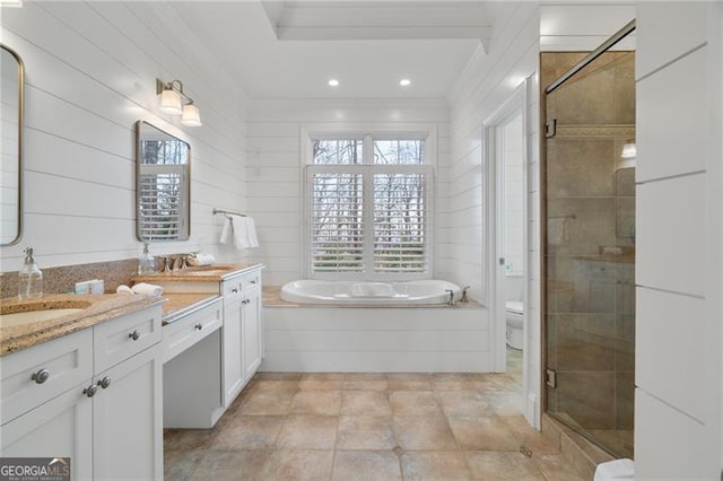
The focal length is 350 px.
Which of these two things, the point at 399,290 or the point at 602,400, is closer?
the point at 602,400

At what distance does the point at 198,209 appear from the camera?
2.86 metres

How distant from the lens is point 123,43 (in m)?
1.93

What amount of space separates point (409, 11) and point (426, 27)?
6.8 inches

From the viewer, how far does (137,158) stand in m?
2.05

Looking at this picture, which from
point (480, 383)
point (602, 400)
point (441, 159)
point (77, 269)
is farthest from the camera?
point (441, 159)

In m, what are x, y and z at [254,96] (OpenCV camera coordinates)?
(-1.19, -1.60, 3.90)

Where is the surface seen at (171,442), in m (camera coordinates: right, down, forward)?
(-1.07, 1.14, 1.98)

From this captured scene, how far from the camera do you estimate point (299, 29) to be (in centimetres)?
275

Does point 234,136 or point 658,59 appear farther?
point 234,136

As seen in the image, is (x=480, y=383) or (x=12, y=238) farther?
(x=480, y=383)

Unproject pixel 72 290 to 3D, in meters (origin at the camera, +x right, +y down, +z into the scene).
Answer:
(-1.30, 0.23, 1.58)

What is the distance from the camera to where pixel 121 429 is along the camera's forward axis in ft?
3.83

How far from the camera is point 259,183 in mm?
4027

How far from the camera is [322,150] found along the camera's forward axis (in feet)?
13.6

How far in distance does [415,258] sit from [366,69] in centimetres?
201

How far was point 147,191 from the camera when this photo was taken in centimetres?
218

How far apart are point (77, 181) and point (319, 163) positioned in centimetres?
272

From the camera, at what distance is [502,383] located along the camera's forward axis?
2768 millimetres

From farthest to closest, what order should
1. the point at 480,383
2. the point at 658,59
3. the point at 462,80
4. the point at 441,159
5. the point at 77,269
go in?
the point at 441,159 > the point at 462,80 > the point at 480,383 > the point at 77,269 > the point at 658,59

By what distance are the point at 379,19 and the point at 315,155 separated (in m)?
1.75

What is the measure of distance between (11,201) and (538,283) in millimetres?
2519

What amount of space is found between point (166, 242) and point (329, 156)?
225 centimetres
